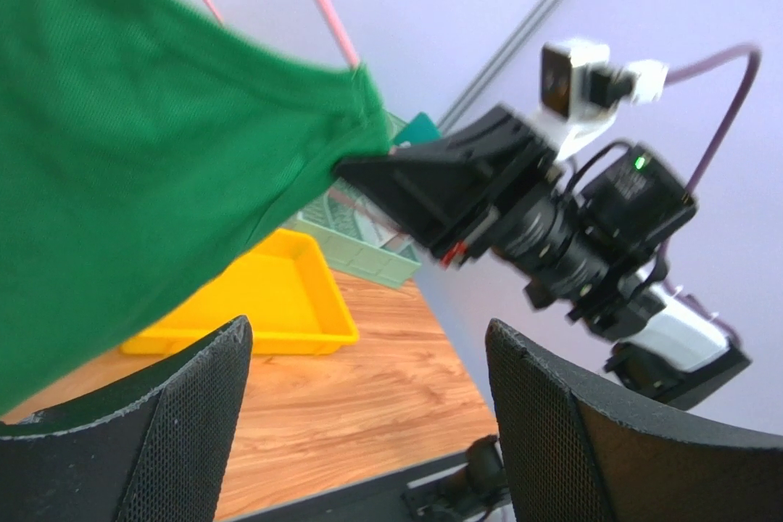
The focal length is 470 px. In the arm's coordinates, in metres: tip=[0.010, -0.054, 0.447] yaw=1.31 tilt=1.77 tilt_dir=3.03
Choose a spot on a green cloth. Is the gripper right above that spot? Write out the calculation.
Green cloth: at (119, 140)
Where the gripper would land: below the picture
Error right in the picture ≈ -0.113 m
Error up in the picture ≈ 0.122 m
Picture right, in the arm's axes = (cos(yaw), sin(yaw)) = (cos(1.31), sin(1.31)) = (0.258, 0.966)
Picture up, in the arm's axes = (-sin(yaw), cos(yaw)) = (-0.966, 0.258)
Move = error right * picture right + error up * picture up = -0.113 * (0.258, 0.966) + 0.122 * (-0.966, 0.258) = (-0.147, -0.078) m
Goal = tip + move = (0.010, -0.054) + (-0.147, -0.078) = (-0.137, -0.132) m
Length of the move = sqrt((-0.147)^2 + (-0.078)^2) = 0.166 m
Lined up (within 0.02 m)? 0.166 >= 0.02, so no
